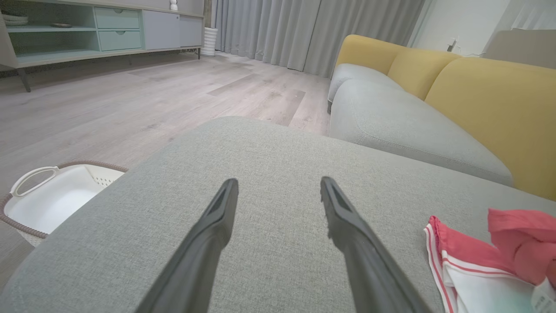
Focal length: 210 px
the spot at pixel (460, 37) camera depth - 179.8 cm
Euclidean the garment at (478, 261)–the spot at pixel (387, 260) - 26.2 cm
